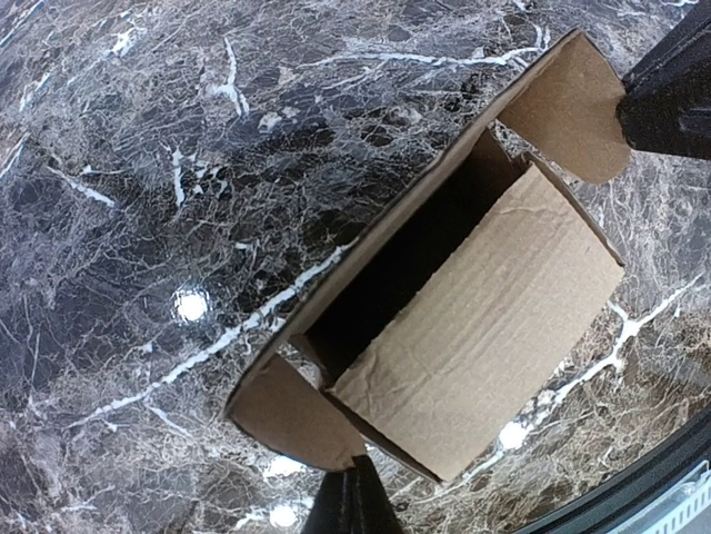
- pixel (x=500, y=67) z distance from camera: 23.2 cm.
- pixel (x=428, y=82) z distance from camera: 23.2 cm.
- pixel (x=381, y=385) z distance from camera: 11.6 cm.
- pixel (x=260, y=452) z distance from camera: 22.2 cm.
- pixel (x=409, y=434) z distance from camera: 11.6 cm.
- pixel (x=549, y=237) z distance from camera: 11.4 cm.
- depth to pixel (x=603, y=355): 22.2 cm.
- line length pixel (x=549, y=237) to pixel (x=260, y=452): 20.8 cm.
